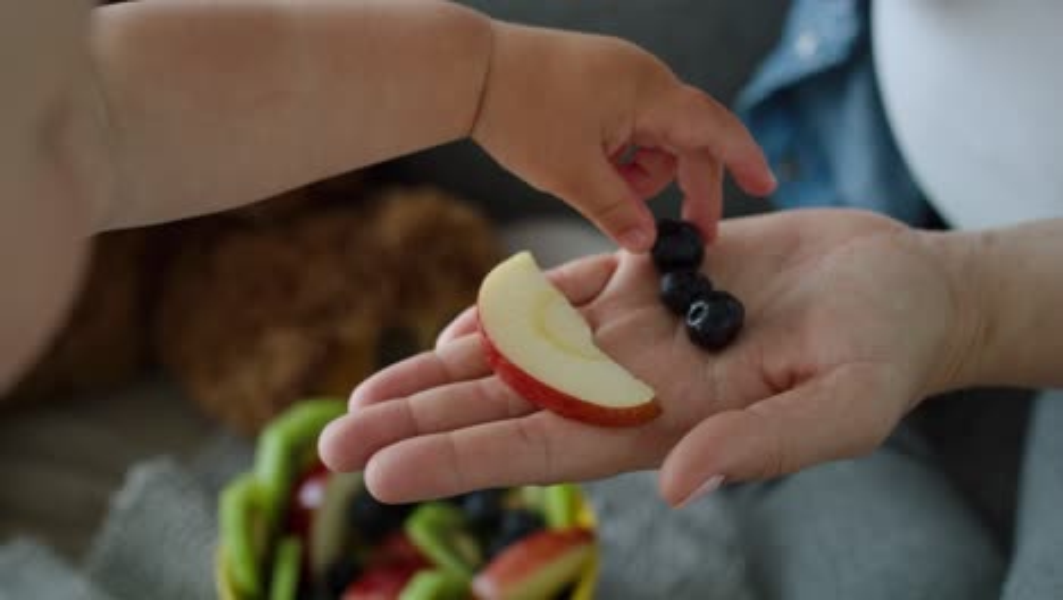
[INFO] nearer to lens (the apple slice at 555,351 / the kiwi slice at 291,448): the apple slice
[INFO] measured depth of the pile of blueberry at 693,287: 53.6 cm
[INFO] range to the surface at 723,271: 55.9 cm
[INFO] foreground pick, the surface at 185,235 vs the surface at 1032,207: the surface at 1032,207
[INFO] the apple slice at 555,351–the kiwi slice at 291,448 distance: 16.4 cm
[INFO] the surface at 185,235 / the pile of blueberry at 693,287 distance: 30.3 cm
[INFO] Euclidean the surface at 723,271–the surface at 1032,207: 9.3 cm
